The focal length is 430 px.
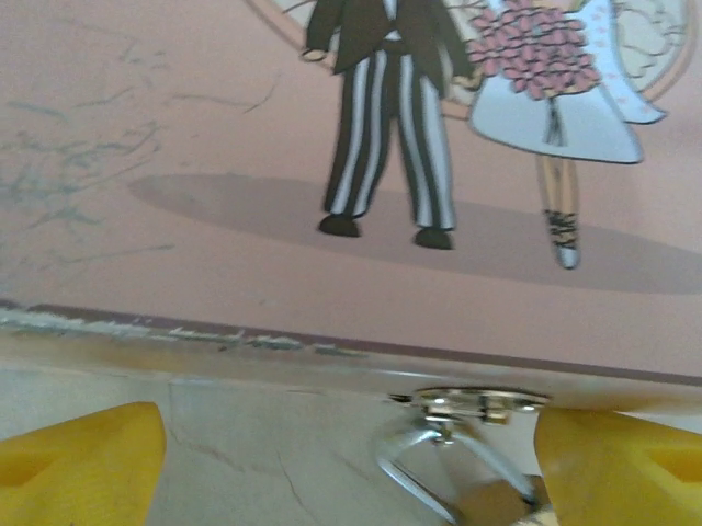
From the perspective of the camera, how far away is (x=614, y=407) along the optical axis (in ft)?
0.27

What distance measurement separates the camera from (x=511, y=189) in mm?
73

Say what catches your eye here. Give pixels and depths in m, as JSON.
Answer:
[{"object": "hasp", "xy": [472, 404], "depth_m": 0.087}, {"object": "silver shackle", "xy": [461, 473], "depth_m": 0.137}]

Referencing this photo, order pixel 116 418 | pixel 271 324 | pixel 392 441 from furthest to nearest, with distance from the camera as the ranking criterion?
pixel 392 441 > pixel 116 418 > pixel 271 324

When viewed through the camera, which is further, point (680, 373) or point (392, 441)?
point (392, 441)

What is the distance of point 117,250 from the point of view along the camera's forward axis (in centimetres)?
5.7

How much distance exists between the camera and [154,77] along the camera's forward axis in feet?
0.22

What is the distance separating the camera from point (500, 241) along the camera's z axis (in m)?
0.07

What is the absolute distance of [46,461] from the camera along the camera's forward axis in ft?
0.23

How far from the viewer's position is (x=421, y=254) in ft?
0.21

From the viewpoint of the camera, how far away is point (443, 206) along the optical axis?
0.226 ft

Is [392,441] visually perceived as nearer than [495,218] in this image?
No

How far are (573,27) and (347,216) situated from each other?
0.225 ft

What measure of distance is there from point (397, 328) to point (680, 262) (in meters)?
0.05

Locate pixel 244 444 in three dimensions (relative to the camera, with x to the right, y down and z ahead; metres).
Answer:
(-0.030, 0.054, 0.129)

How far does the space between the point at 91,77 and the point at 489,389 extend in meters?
0.08

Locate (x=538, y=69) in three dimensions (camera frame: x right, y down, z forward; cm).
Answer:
(3.8, -3.8, 8.4)

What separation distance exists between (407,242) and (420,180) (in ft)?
0.04
